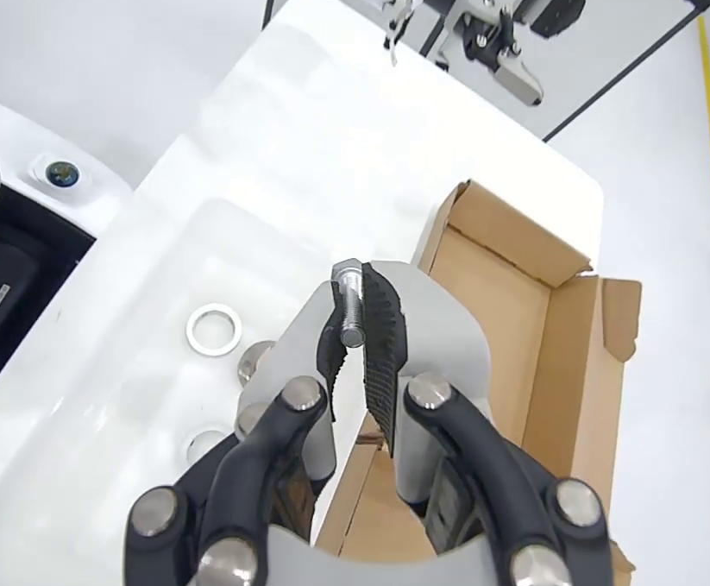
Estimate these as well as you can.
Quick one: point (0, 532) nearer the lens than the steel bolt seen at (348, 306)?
No
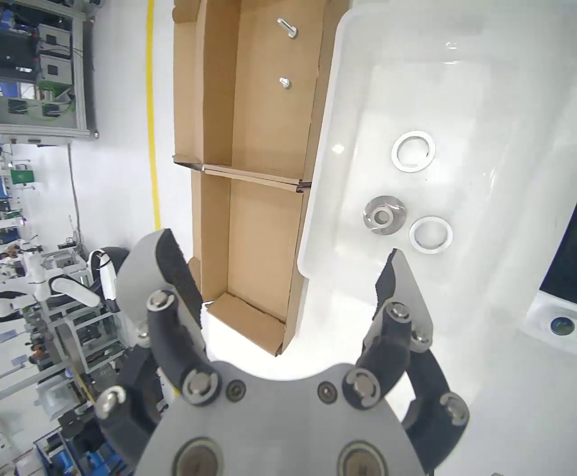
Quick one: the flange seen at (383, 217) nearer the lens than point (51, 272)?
Yes
